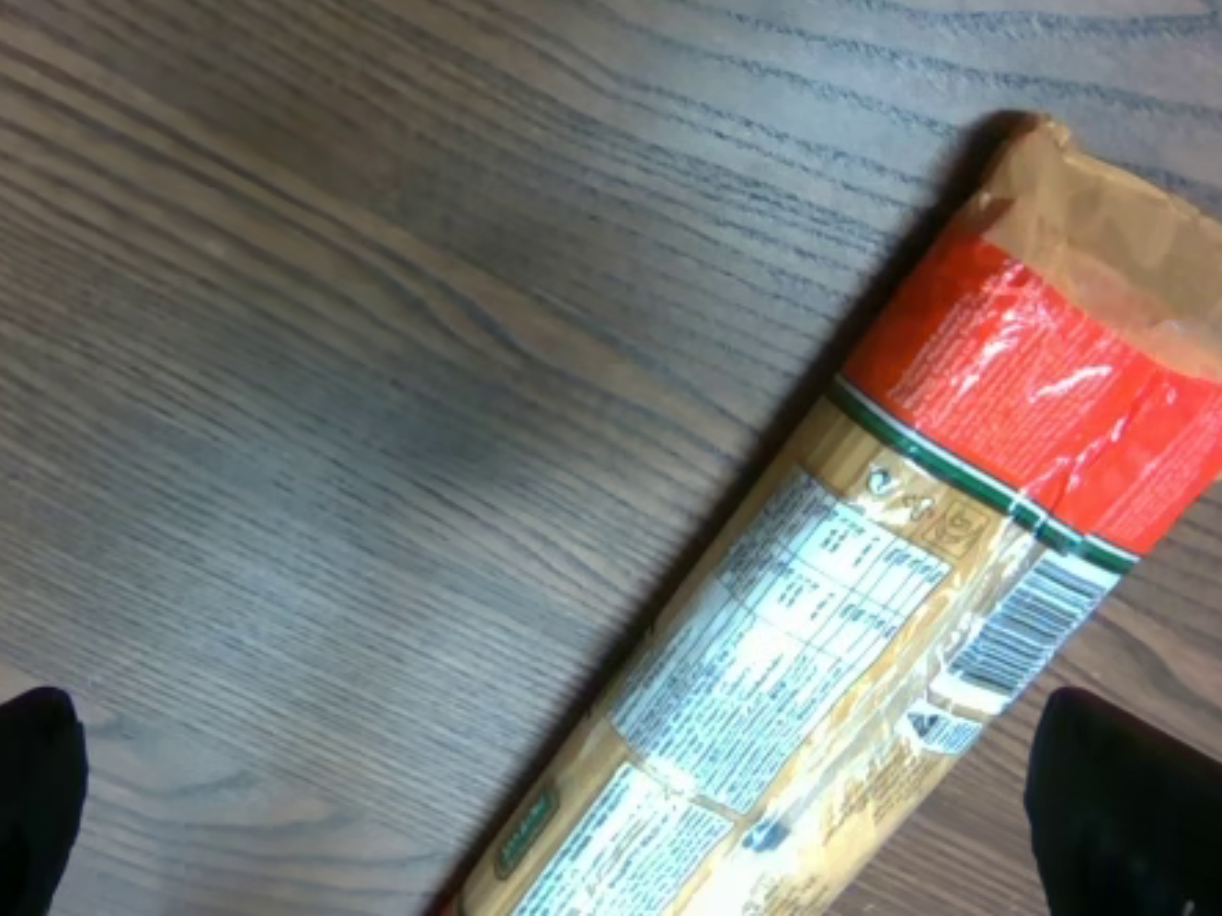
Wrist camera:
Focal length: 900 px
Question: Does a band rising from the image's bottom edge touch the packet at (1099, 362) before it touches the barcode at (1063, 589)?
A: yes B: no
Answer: B

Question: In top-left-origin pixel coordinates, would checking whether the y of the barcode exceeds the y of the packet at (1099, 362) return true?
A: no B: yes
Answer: B

